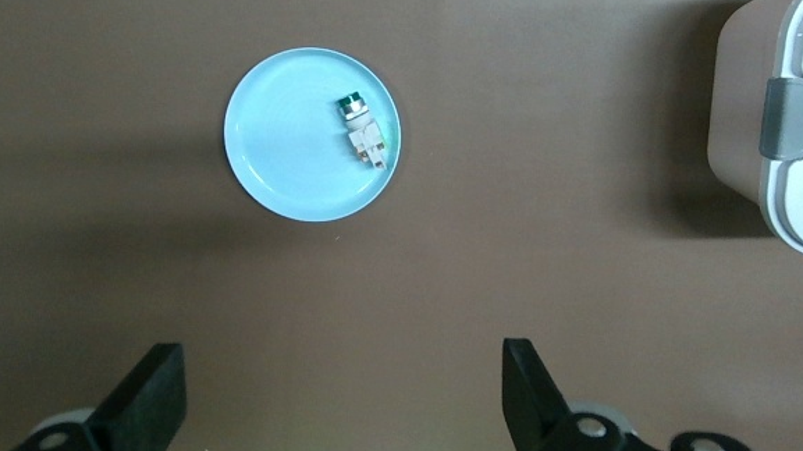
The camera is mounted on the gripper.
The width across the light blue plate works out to 7.3 inches.
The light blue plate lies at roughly 22.8 inches from the camera.
